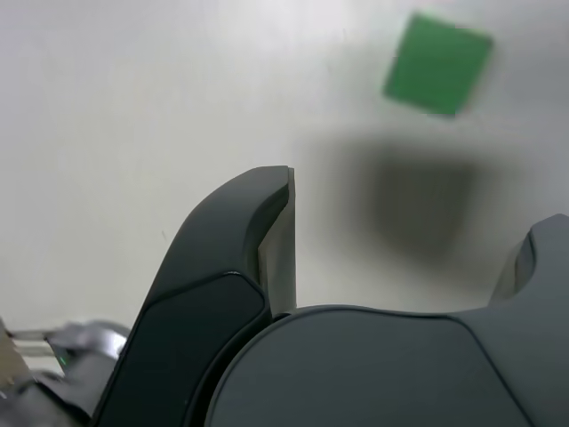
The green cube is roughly 5 cm across.
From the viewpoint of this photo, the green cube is 20 cm away.
